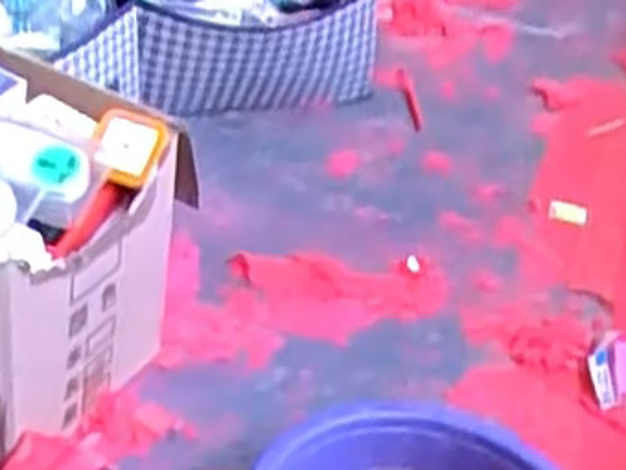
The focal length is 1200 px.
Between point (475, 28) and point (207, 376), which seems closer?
point (207, 376)

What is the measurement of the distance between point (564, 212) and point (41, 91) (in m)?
0.701

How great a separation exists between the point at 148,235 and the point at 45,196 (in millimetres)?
120

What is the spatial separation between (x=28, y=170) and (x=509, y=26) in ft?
3.732

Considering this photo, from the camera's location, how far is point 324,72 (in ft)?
5.639

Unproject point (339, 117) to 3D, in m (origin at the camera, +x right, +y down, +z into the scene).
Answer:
(0.038, -0.173, 1.779)

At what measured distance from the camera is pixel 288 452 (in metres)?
1.020

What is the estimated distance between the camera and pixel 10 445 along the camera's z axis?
3.537 feet

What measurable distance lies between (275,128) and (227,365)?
0.613m

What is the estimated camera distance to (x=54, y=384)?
44.17 inches

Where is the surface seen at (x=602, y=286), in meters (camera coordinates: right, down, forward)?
(0.349, 0.063, 1.483)

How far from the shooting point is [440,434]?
107.9 centimetres

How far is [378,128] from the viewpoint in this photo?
1.795 metres

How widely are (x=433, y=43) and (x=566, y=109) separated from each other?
1.333ft

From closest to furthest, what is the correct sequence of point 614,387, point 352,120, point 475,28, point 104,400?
point 104,400 → point 614,387 → point 352,120 → point 475,28

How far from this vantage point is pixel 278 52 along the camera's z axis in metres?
1.699

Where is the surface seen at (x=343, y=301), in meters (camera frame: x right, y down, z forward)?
(0.035, 0.078, 1.408)

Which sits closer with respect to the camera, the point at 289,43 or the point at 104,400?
the point at 104,400

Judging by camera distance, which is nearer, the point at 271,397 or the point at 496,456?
the point at 496,456

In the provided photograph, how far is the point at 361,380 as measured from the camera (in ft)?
4.120

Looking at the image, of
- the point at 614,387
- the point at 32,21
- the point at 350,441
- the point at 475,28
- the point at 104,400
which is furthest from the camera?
the point at 475,28

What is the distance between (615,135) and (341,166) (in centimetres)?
43.0

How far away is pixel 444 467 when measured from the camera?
109.8cm
